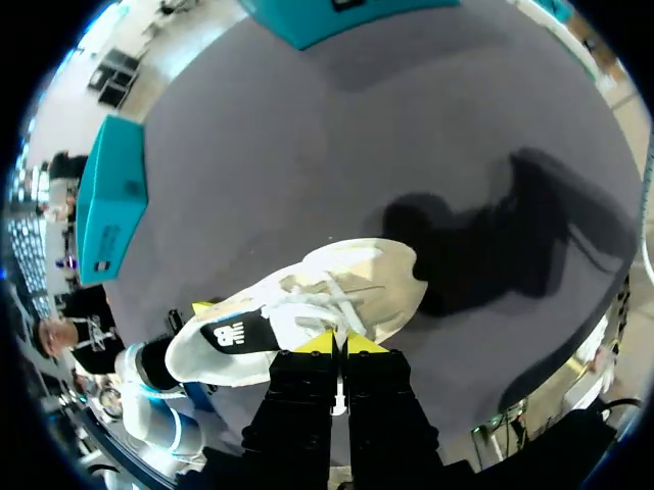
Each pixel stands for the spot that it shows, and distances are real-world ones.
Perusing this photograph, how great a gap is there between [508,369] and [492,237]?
0.179m

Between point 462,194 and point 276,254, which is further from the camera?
point 276,254

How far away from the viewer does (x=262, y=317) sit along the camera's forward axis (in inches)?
8.17

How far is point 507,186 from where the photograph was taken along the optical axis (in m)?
0.182

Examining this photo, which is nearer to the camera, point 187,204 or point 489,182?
point 489,182

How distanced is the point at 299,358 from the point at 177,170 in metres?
0.383

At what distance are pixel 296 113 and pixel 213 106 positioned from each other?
18.3 centimetres

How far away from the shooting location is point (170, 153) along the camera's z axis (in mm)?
285

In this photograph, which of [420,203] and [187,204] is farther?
[187,204]

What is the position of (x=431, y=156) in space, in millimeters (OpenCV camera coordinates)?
(96, -101, 200)

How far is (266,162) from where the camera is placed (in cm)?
23.9

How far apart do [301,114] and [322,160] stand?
7.5cm

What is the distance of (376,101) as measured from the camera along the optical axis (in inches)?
8.14

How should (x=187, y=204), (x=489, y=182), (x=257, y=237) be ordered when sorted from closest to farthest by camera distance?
(x=489, y=182), (x=257, y=237), (x=187, y=204)

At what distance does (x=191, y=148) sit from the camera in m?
0.269

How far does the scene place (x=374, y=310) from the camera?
135 millimetres

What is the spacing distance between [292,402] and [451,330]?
0.659 ft

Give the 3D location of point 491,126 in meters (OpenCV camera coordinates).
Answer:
(0.180, -0.151, 0.179)

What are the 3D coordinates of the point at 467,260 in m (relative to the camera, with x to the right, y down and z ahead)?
(0.132, 0.010, 0.198)

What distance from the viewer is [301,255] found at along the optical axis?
235 millimetres

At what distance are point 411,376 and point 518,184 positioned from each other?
0.855 feet

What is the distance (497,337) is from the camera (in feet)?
0.628

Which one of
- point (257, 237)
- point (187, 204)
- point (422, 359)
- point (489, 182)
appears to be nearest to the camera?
point (489, 182)
